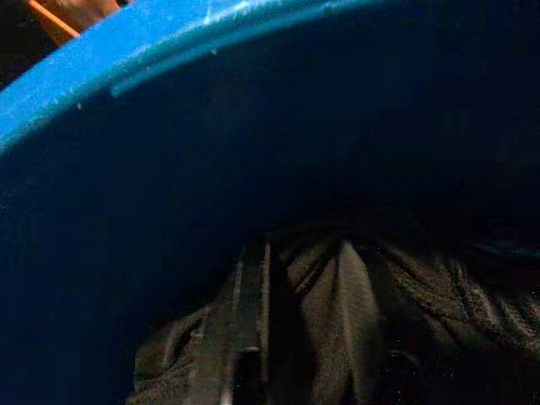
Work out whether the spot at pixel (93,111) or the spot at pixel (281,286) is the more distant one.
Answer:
spot at pixel (281,286)
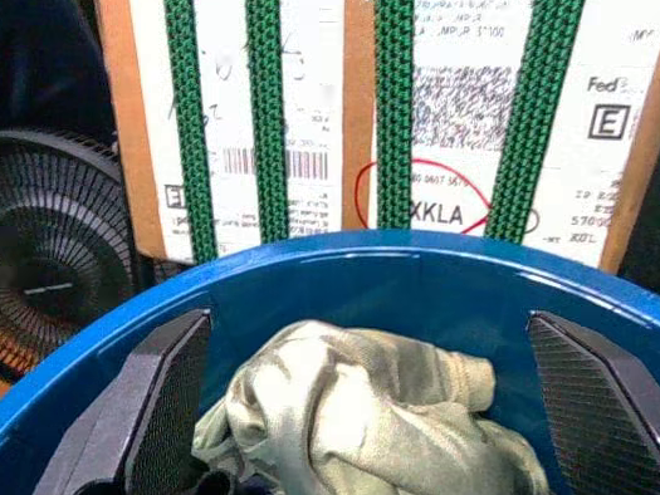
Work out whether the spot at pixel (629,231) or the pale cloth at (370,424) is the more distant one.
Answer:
spot at pixel (629,231)
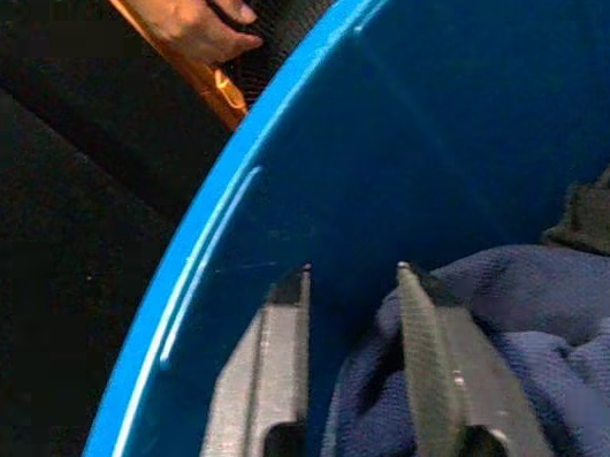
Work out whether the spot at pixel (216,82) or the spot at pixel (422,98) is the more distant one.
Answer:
spot at pixel (216,82)
